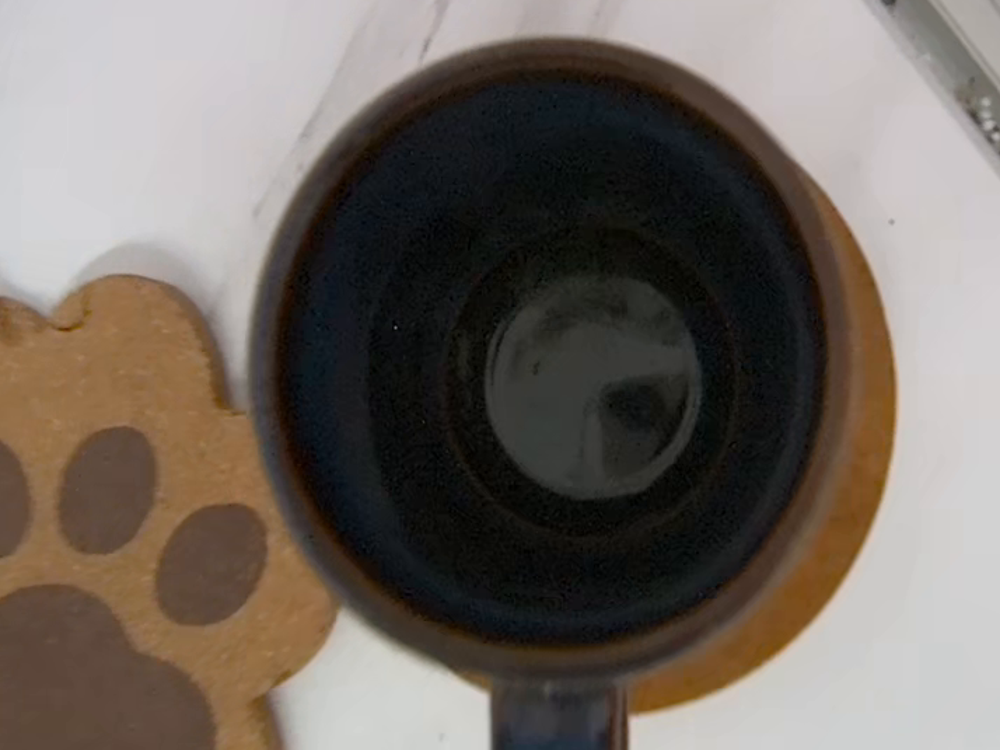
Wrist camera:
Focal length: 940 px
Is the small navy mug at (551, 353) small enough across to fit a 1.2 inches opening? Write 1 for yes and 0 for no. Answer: 0
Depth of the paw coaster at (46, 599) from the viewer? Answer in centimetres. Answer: Looks like 18.6 centimetres.
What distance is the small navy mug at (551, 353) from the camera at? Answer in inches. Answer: Depth: 6.9 inches.
